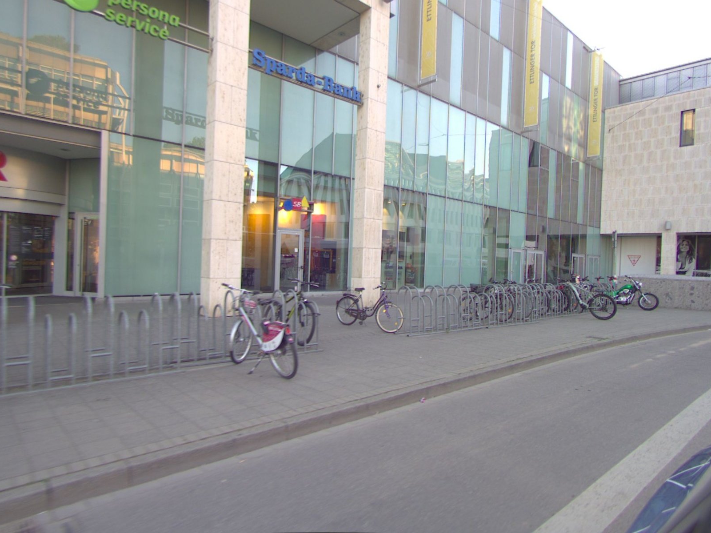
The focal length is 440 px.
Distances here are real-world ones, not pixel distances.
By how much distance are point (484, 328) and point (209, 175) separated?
7.33 m

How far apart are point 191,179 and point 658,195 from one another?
114 ft

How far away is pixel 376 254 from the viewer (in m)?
14.2

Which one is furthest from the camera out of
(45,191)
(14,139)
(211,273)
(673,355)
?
(45,191)

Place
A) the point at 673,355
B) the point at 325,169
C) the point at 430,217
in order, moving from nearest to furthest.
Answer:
1. the point at 673,355
2. the point at 325,169
3. the point at 430,217

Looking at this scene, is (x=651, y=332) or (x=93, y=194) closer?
(x=651, y=332)

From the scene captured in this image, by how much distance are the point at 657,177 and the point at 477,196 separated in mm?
18949

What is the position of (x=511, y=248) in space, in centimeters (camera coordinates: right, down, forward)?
(921, -103, 2682)

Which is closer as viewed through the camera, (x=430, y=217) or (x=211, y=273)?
(x=211, y=273)

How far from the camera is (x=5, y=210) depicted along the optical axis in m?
11.9

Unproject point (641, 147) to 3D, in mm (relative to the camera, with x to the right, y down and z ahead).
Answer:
(21673, -8775, 35060)

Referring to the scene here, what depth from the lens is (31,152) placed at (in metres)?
12.1

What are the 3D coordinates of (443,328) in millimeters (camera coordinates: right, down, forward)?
(1976, 1336, 10157)

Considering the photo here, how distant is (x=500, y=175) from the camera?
25690mm

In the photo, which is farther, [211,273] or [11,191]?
[11,191]

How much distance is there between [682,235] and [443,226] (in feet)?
82.2

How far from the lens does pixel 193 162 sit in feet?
43.7

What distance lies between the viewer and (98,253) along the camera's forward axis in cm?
1141

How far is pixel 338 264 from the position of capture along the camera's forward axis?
25.9m

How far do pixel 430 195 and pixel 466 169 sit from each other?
328 centimetres

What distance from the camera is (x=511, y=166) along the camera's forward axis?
86.6ft

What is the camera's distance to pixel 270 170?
1841 cm

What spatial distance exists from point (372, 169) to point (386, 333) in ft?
20.9
